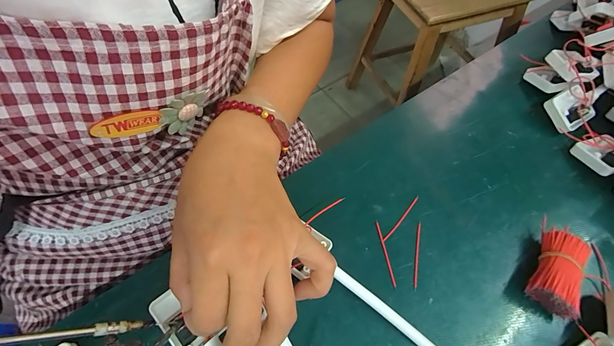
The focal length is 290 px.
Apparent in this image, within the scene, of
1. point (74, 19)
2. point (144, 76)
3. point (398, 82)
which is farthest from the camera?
point (398, 82)

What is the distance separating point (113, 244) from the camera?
289mm

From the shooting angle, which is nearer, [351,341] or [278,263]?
[278,263]

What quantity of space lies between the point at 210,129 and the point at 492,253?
0.802 feet

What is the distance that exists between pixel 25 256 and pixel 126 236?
121 mm

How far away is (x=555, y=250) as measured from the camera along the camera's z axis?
225 mm

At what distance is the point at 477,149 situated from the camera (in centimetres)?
29.6

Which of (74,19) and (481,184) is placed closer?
(74,19)

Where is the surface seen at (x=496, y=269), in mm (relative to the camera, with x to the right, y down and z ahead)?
(154, 79, 237)

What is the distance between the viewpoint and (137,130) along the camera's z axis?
193 millimetres

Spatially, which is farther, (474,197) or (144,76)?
(474,197)

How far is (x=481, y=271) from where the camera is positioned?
9.31 inches

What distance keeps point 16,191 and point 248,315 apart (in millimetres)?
237

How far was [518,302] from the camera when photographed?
22.8 cm

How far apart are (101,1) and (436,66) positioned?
4.748 feet

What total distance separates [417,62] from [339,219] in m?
0.777

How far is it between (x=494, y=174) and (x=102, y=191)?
36.9cm

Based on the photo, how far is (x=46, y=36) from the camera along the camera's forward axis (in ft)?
0.453

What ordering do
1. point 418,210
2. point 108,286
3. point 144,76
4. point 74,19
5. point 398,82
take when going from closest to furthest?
point 74,19, point 144,76, point 418,210, point 108,286, point 398,82

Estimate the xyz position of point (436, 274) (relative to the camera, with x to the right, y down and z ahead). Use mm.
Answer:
(104, 82, 234)

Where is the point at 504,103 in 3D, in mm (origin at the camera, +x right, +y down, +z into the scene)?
(225, -79, 333)

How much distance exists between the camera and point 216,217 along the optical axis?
159mm

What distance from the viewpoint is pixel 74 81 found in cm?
15.7
